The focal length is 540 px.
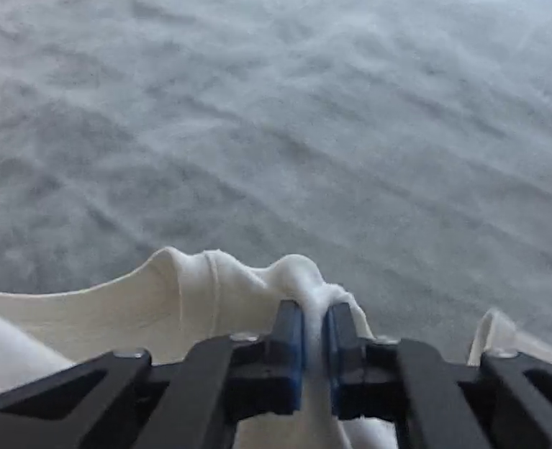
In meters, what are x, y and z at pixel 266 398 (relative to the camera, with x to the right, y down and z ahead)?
(-0.002, 0.028, 0.085)

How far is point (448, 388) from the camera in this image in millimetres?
75

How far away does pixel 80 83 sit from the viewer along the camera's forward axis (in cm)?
35.7

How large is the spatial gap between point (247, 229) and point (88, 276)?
0.262ft

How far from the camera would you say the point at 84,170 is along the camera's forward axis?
28.3 centimetres

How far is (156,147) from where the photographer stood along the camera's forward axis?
0.30 meters

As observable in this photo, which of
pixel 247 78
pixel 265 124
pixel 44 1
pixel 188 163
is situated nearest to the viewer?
pixel 188 163

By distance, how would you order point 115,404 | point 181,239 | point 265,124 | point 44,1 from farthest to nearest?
point 44,1, point 265,124, point 181,239, point 115,404

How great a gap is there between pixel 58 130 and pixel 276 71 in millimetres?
168

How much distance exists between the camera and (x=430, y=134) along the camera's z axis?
0.34 m

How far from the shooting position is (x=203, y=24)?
17.75 inches

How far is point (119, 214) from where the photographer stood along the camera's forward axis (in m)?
0.26

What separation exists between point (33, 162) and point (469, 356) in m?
0.25

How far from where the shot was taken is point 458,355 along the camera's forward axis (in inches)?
8.25

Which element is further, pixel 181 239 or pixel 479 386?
pixel 181 239

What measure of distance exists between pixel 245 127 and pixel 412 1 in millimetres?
348

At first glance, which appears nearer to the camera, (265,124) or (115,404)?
(115,404)

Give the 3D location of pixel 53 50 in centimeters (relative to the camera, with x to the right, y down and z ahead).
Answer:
(-18.6, -14.0, 39.8)

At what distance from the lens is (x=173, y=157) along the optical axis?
0.981 ft

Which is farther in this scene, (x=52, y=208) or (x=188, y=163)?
(x=188, y=163)

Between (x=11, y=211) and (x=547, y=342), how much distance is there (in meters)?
0.27

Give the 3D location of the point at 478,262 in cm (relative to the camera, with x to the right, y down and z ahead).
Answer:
(10.1, 2.0, 25.4)

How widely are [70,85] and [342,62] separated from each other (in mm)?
211
